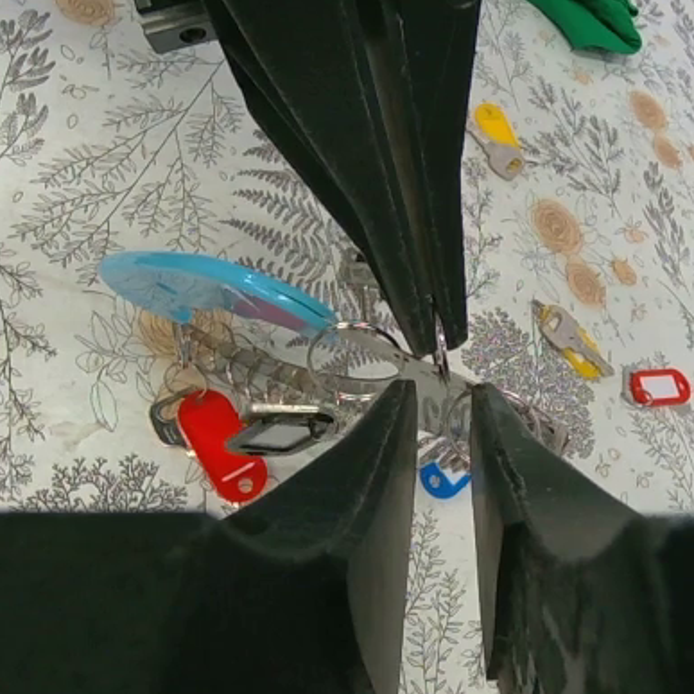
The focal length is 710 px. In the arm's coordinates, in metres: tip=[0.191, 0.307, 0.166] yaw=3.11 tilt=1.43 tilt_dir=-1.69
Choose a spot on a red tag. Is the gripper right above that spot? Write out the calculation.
Red tag: pixel (664, 386)
Going straight down, the gripper lands at: (249, 547)
Error right in the picture: about 0.232 m
Error up in the picture: about 0.116 m
Picture right, in the arm's axes = (cos(yaw), sin(yaw)) = (cos(3.11), sin(3.11)) = (-1.000, 0.032)
Picture up, in the arm's axes = (-sin(yaw), cos(yaw)) = (-0.032, -1.000)
Move = error right * picture right + error up * picture up = 0.232 * (-1.000, 0.032) + 0.116 * (-0.032, -1.000) = (-0.236, -0.109) m
Goal = tip + move = (0.191, 0.307) + (-0.236, -0.109) = (-0.045, 0.198) m
Distance to move = sqrt((-0.236)^2 + (-0.109)^2) = 0.260 m
Lined up (within 0.02 m)? 0.260 >= 0.02, so no
